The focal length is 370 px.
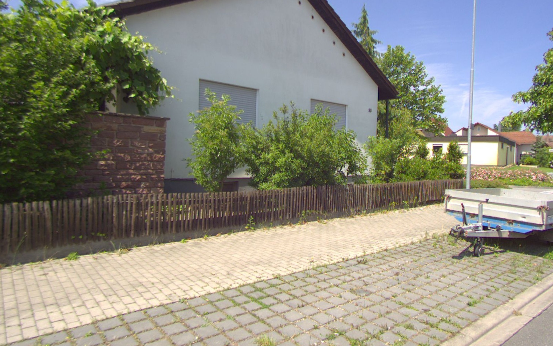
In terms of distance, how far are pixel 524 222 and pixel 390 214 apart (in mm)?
3528

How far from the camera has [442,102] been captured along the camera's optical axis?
92.6 ft

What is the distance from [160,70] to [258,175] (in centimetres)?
308

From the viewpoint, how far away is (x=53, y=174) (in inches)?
206

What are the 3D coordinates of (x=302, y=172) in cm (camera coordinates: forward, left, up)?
(807, -58, 1)

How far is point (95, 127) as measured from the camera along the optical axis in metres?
6.86

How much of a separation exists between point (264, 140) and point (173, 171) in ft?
7.90

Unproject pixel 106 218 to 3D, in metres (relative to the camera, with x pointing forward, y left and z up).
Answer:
(5.34, 2.42, -0.62)

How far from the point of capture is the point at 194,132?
926 centimetres

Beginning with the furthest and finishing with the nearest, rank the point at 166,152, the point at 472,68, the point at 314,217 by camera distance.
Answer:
the point at 472,68 → the point at 166,152 → the point at 314,217

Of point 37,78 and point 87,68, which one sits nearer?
point 37,78

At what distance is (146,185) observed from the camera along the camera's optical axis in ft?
24.8

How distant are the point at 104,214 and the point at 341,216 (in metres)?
5.11

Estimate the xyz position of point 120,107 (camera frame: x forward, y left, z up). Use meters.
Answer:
(8.13, 3.43, 1.38)

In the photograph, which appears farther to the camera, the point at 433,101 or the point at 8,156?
the point at 433,101

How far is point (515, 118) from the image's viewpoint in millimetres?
9244

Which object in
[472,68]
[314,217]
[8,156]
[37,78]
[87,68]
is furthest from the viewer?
[472,68]

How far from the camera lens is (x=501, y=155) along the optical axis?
132 feet

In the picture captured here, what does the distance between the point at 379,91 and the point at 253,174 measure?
7.82 m

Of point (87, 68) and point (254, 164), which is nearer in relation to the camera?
point (87, 68)

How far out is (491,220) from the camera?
19.9 ft

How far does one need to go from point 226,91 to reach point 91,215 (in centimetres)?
497

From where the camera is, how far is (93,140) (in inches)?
269
